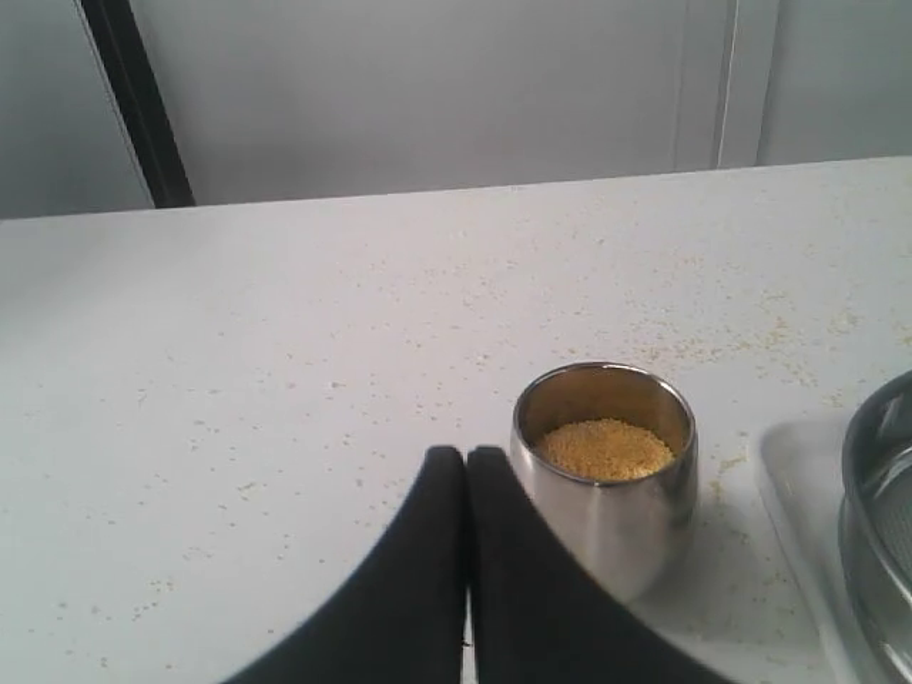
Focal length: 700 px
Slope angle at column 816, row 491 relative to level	1°
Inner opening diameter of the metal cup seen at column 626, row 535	7 cm
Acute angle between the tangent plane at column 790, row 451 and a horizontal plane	21°
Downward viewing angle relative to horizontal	34°
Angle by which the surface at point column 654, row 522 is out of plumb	4°
